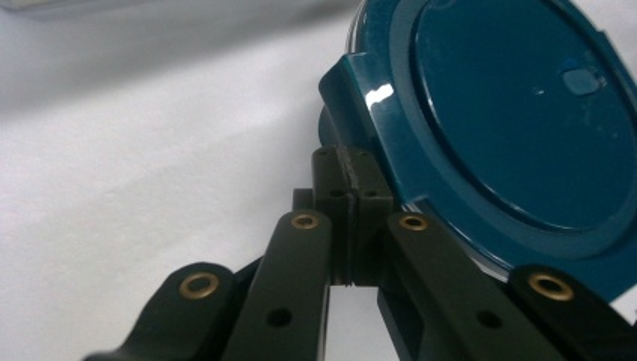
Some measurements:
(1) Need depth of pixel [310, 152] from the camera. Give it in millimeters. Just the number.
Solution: 163
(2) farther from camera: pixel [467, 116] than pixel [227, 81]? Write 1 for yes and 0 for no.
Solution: 0
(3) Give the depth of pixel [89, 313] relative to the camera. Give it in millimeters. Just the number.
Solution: 114
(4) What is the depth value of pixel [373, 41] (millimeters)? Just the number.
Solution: 108
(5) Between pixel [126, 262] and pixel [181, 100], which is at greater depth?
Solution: pixel [181, 100]
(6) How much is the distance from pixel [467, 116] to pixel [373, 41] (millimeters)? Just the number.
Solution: 41
